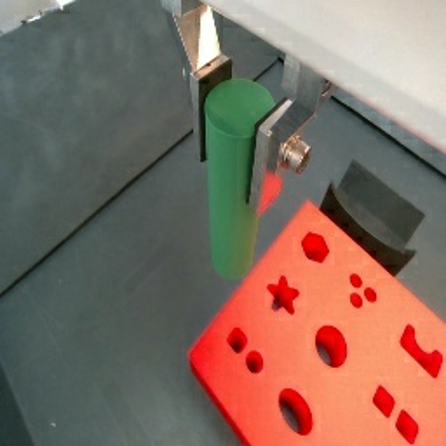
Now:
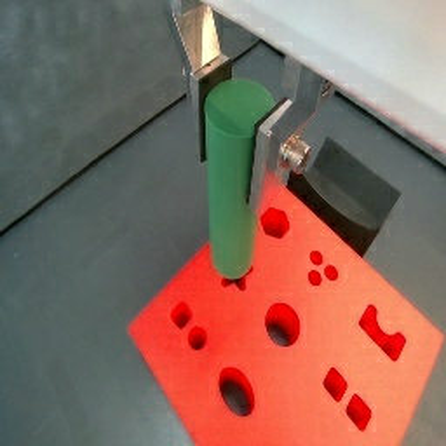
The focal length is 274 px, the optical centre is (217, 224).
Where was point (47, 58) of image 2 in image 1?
[86, 85]
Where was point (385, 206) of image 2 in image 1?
[410, 226]
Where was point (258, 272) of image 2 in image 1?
[304, 296]
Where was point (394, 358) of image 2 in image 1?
[434, 374]
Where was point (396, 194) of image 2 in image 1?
[420, 215]
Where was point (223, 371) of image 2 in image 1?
[281, 393]
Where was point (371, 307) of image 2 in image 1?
[409, 327]
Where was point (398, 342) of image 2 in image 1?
[436, 359]
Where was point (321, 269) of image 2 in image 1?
[361, 291]
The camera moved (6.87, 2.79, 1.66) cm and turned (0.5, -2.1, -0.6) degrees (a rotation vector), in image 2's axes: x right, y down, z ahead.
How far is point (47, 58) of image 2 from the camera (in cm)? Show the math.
Same point in image 1: (86, 85)
Lens distortion: small, but non-square pixels can throw off triangulation
Depth by eye ~ 39.3 cm
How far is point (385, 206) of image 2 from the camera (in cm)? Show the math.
Same point in image 1: (410, 226)
Lens distortion: small
Without the rotation = (410, 226) rotated by (-0.5, 2.1, 0.6) degrees = (425, 231)
Shift in x = 425 - 385 = 40 px
Pixels from centre = 425 - 217 = 208 px
Depth = (focal length * move right - pixels from centre * move ahead) / shift = (274 * 6.87 - 208 * 1.66) / 40 = (1882.38 - 345.28) / 40 = 1537.1 / 40 = 38.4 cm
